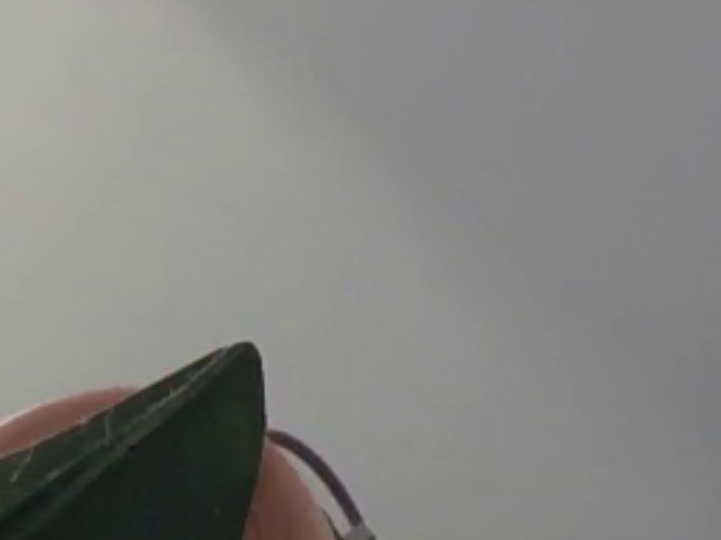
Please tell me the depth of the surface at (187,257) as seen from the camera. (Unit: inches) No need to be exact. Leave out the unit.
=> 33
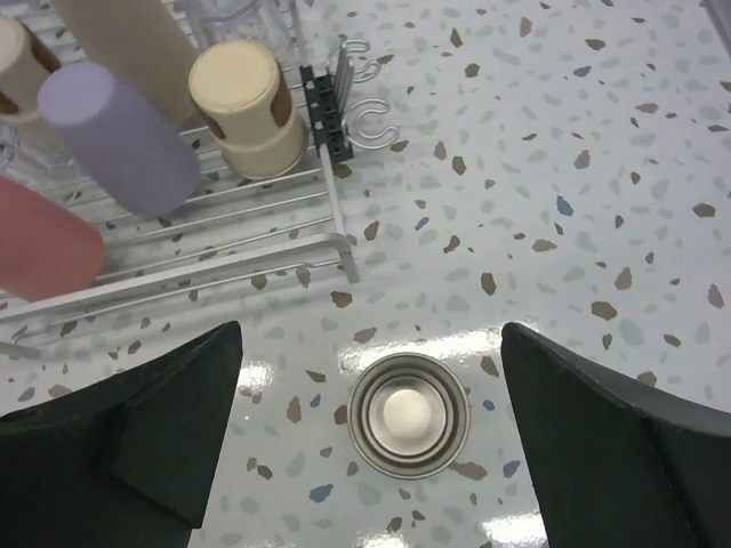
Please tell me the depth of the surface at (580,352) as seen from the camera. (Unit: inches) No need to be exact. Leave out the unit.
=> 14
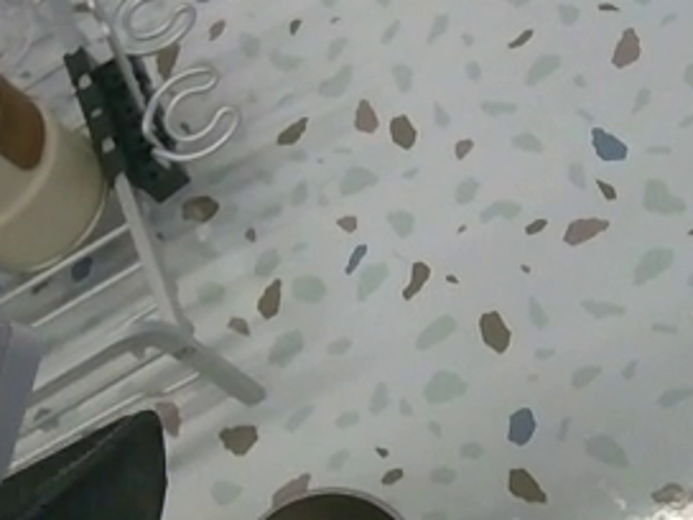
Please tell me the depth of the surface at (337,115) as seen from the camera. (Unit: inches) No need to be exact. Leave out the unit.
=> 21
